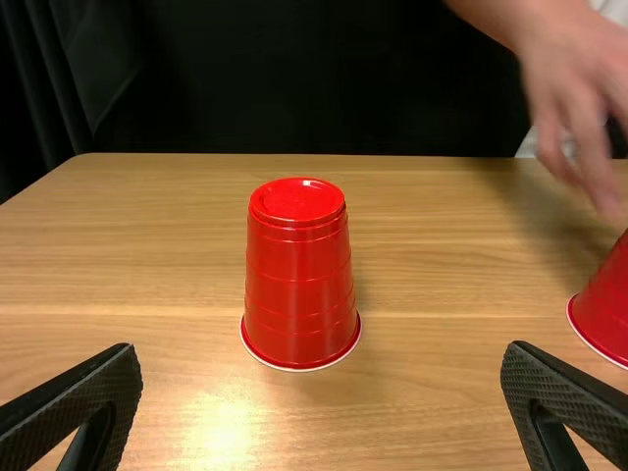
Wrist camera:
camera range to the spot at <67, 119>: 0.648 metres
nearest to cam (the spot at <247, 413>|the spot at <92, 332>): the spot at <247, 413>
farther target (the spot at <496, 57>, the spot at <172, 235>): the spot at <496, 57>
the spot at <339, 297> compared to the spot at <466, 213>, nearer: the spot at <339, 297>
